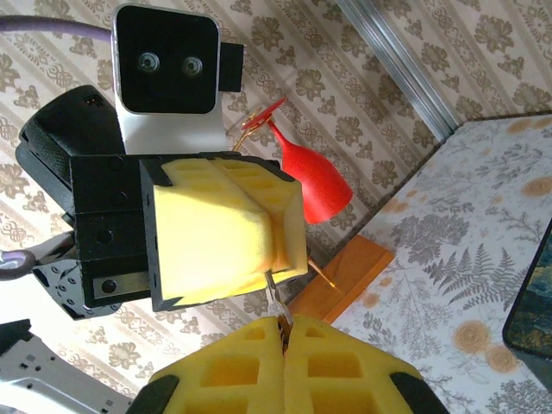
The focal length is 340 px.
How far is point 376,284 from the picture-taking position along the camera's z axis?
0.559 m

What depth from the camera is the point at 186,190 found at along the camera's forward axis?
9.9 centimetres

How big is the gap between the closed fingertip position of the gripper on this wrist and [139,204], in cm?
9.0

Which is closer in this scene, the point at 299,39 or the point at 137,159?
the point at 137,159

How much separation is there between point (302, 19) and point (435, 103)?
1.162 ft

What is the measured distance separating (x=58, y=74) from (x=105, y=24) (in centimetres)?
13.0

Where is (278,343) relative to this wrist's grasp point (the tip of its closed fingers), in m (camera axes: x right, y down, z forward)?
(-0.001, -0.005, -0.019)

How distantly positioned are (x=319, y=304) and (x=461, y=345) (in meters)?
0.266

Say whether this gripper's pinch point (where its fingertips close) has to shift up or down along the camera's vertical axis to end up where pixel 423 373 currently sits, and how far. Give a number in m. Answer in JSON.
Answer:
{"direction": "down", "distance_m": 0.157}

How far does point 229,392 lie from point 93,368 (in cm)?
84.1

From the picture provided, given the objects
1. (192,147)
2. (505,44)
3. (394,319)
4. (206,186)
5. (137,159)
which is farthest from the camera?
(505,44)

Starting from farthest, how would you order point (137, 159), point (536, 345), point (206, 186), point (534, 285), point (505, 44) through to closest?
point (505, 44) > point (534, 285) > point (536, 345) > point (137, 159) > point (206, 186)

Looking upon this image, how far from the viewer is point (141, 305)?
0.730m

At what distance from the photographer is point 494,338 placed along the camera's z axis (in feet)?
1.170

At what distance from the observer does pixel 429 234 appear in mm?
553

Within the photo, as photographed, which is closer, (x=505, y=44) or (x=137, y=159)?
(x=137, y=159)

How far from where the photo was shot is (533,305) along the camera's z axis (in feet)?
0.873

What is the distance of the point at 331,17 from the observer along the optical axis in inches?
28.30

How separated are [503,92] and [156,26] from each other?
680mm

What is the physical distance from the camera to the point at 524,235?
0.421 meters

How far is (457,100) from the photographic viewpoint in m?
0.726

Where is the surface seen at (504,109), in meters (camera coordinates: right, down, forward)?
(0.436, -0.188, 0.641)

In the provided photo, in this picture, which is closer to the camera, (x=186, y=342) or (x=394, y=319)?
(x=394, y=319)

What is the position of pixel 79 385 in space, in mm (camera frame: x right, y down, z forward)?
(-240, 215, 402)

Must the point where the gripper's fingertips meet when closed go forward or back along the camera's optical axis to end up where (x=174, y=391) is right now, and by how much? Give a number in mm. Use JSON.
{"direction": "back", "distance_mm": 35}

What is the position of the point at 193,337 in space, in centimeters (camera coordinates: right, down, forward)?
(-19.4, 30.0, 76.8)

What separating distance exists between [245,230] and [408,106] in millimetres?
806
